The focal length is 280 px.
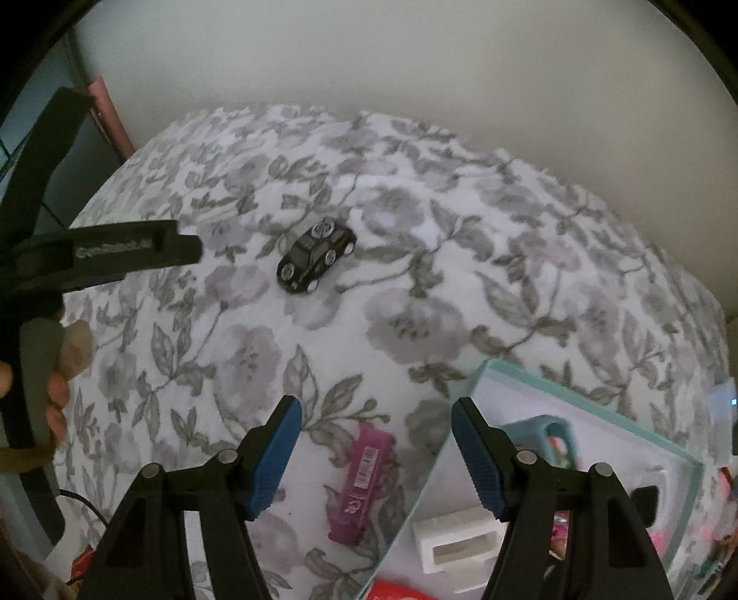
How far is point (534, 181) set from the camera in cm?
26.7

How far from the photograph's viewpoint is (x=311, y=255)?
8.08 inches

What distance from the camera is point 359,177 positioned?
271 mm

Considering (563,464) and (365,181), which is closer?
(563,464)

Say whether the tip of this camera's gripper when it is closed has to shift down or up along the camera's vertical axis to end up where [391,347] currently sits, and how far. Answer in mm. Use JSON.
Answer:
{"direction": "up", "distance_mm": 21}

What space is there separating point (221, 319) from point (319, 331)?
8.8 cm

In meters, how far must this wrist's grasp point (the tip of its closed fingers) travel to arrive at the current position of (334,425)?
0.063

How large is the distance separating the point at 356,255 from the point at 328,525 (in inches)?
8.07

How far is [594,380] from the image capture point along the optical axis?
0.176m

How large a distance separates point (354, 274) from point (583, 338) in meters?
0.198

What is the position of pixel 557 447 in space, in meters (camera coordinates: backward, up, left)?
(-0.104, -0.058, -0.086)

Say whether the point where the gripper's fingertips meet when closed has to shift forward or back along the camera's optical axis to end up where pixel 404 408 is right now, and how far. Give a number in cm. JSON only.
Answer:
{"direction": "forward", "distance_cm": 5.2}

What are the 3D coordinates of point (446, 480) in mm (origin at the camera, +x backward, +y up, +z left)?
(-157, -98, -46)

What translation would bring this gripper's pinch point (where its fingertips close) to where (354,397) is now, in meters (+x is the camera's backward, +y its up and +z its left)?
(-0.056, -0.011, 0.014)

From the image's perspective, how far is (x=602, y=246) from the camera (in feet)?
0.747

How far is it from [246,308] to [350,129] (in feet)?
0.924

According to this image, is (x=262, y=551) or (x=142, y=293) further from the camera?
(x=142, y=293)

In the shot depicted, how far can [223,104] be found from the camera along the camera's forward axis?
0.446m

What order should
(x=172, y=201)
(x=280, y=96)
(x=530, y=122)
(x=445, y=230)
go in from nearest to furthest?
(x=445, y=230) < (x=530, y=122) < (x=172, y=201) < (x=280, y=96)

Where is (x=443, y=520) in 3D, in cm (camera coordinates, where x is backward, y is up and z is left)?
(-13.3, -11.4, -4.0)

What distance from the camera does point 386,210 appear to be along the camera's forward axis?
0.798 ft

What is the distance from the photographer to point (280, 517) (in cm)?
15.2

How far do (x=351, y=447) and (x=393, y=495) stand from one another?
0.043 m

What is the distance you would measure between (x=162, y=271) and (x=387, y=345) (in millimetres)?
250

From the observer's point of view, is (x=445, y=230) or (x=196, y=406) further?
(x=445, y=230)

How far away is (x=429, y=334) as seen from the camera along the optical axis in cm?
20.0

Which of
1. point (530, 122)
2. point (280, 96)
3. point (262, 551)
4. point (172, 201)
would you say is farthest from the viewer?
point (280, 96)
